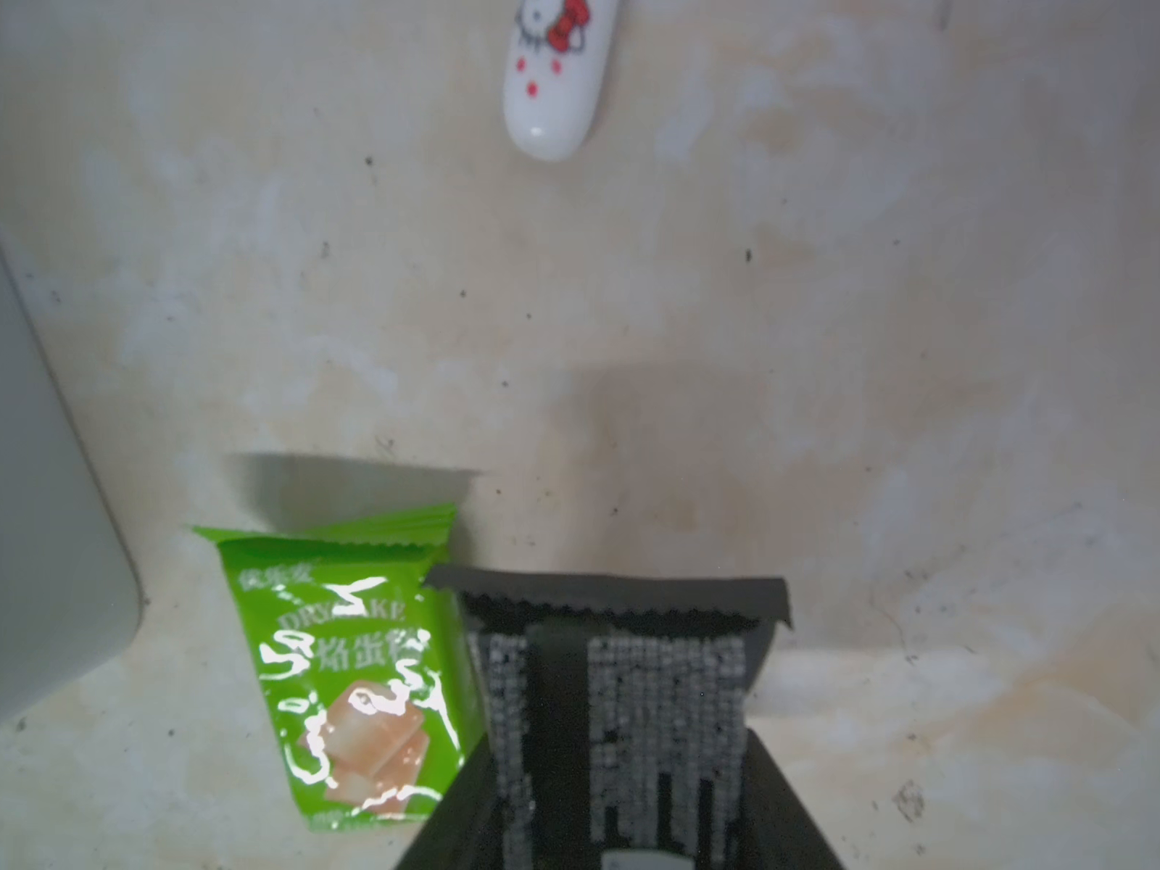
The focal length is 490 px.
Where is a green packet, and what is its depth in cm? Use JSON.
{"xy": [362, 663], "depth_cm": 10.3}
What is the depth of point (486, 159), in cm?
9.2
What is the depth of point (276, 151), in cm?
9.4
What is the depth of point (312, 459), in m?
0.108
